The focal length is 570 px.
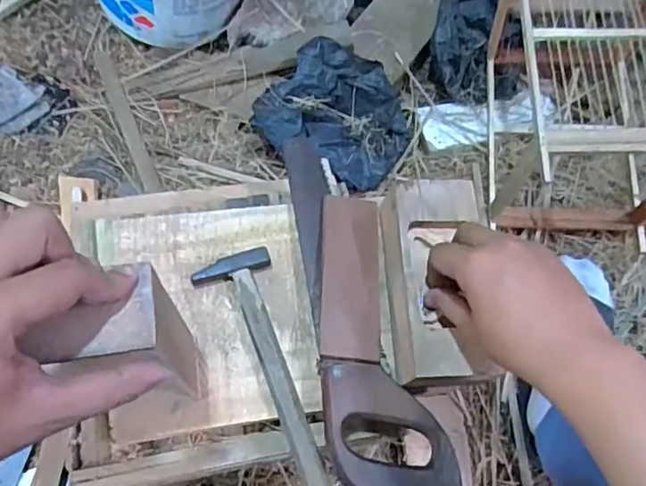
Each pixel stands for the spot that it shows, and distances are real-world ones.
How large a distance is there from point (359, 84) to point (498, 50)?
22.5cm

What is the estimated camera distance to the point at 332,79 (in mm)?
887

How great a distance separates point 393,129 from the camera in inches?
35.82

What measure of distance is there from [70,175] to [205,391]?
50.3 cm

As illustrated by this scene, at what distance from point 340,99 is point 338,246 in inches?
17.65

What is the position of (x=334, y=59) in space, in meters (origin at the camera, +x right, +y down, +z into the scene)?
(0.017, -0.279, 0.872)

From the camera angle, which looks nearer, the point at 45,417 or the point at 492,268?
the point at 45,417

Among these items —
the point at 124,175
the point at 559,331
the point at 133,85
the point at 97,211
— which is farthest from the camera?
the point at 133,85

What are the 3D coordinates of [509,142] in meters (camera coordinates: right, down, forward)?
(0.285, -0.153, 0.871)

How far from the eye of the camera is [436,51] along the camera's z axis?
0.894m

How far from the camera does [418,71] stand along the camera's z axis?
97.9cm

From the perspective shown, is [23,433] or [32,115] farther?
[32,115]

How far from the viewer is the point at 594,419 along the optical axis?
32.3 centimetres

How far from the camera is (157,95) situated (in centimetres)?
92.9

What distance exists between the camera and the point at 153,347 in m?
0.317

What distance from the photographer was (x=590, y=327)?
36.3 centimetres

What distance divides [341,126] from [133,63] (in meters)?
0.377

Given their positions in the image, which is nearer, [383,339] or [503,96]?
[383,339]

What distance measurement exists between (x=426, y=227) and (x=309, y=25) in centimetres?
57.0

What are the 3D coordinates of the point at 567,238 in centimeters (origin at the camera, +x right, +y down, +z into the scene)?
(36.3, -0.7, 85.0)

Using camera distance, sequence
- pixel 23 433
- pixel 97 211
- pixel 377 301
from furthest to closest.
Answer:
pixel 97 211, pixel 377 301, pixel 23 433

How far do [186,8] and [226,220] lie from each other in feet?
1.622

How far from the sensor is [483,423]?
2.447ft
